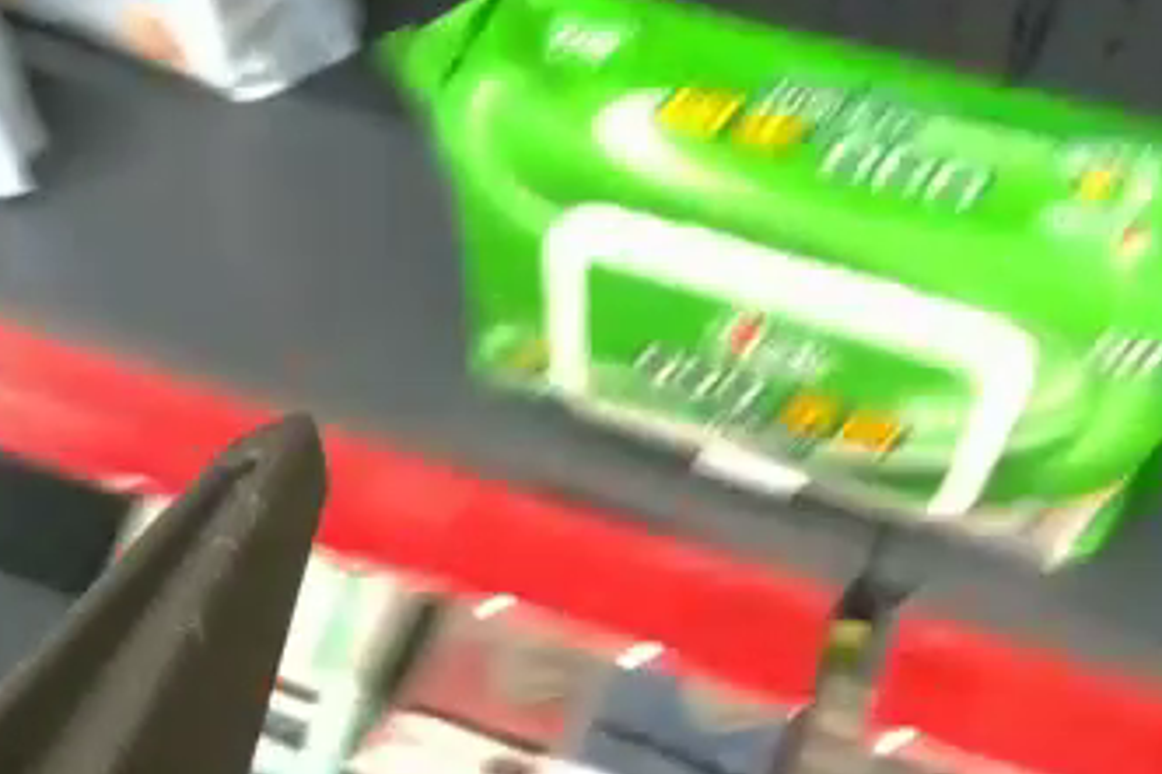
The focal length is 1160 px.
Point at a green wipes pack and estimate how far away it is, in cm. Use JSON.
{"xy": [852, 250], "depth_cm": 25.3}
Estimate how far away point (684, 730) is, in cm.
68.7
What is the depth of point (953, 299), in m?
0.25
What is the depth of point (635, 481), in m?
0.33
